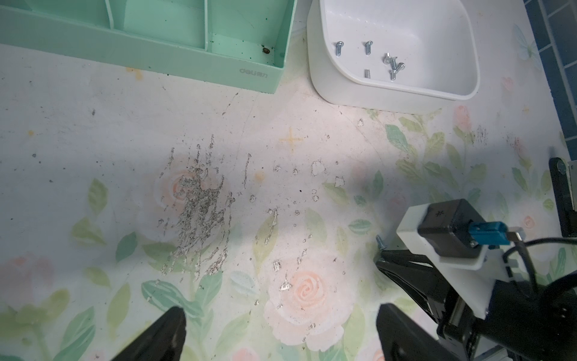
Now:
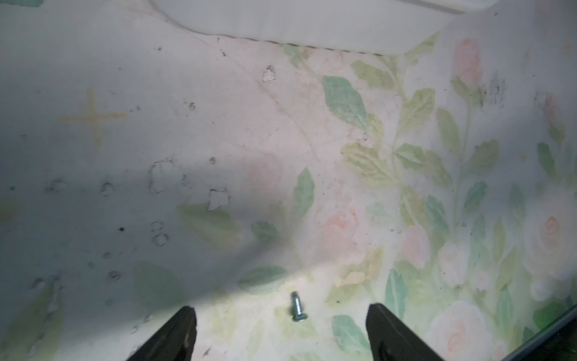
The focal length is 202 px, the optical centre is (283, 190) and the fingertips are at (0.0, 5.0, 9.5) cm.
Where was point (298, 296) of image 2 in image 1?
[379, 237]
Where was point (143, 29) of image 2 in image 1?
[309, 102]
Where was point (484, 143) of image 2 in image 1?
[476, 165]
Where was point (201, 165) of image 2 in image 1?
[332, 164]
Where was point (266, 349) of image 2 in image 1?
[362, 264]
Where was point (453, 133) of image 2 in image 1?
[456, 157]
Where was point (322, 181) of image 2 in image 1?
[386, 178]
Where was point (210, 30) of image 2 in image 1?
[337, 103]
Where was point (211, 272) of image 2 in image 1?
[336, 218]
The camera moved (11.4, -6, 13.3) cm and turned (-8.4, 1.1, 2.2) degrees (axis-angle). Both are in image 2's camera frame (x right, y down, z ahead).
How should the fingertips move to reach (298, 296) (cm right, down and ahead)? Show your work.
Match in image 1: (379, 237)
Lens distortion: small
Corrected for the turn = (379, 237) rotated by (8.4, -1.1, -2.2) degrees = (373, 203)
Disparity in y = 203 − 296 = -93 px
Pixels from centre = 203 − 190 = 13 px
Depth = (focal length × move down − pixels from centre × move ahead) ÷ disparity = (202 × (-6) − 13 × 13.3) ÷ (-93) = (-1212 − 172.9) ÷ (-93) = -1384.9 ÷ (-93) = 14.9 cm
Right of the camera ≈ 1.1 cm
Down from the camera ≈ 7.2 cm
From the fingertips = (right, down, depth) − fingertips = (1.1, 7.2, 14.9) − (0.0, 5.0, 9.5) = (1.1, 2.2, 5.4) cm
Between the fingers? no
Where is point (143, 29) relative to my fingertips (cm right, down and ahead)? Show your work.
Match in image 1: (309, 102)
Lens distortion: small
Corrected for the turn = (309, 102) rotated by (8.4, -1.1, -2.2) degrees = (303, 63)
Disparity in x = 303 − 143 = 160 px
Pixels from centre = 303 − 283 = 20 px
Depth = (focal length × move right − pixels from centre × move ahead) ÷ disparity = (202 × 11.4 − 20 × 13.3) ÷ 160 = (2302.8 − 266) ÷ 160 = 2036.8 ÷ 160 = 12.7 cm
Right of the camera ≈ -8.8 cm
Down from the camera ≈ -9.5 cm
From the fingertips = (right, down, depth) − fingertips = (-8.8, -9.5, 12.7) − (0.0, 5.0, 9.5) = (-8.8, -14.5, 3.2) cm
Between the fingers? no
